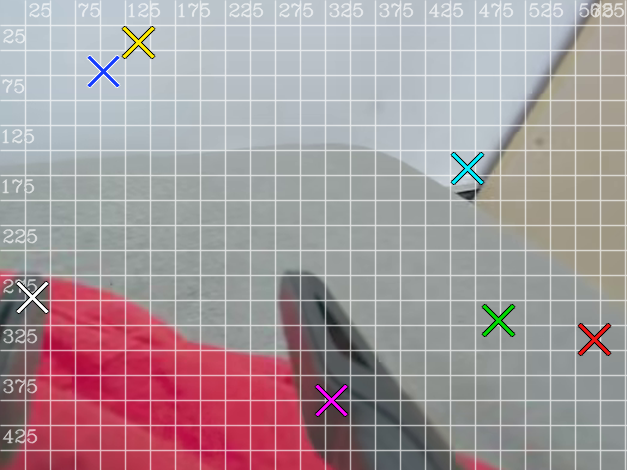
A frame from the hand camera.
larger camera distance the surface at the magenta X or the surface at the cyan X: surface at the cyan X
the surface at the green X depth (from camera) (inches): 17.5
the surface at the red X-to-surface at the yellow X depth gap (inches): 5.8
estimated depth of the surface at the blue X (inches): 24.8
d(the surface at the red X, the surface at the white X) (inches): 18.7
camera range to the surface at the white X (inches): 3.5
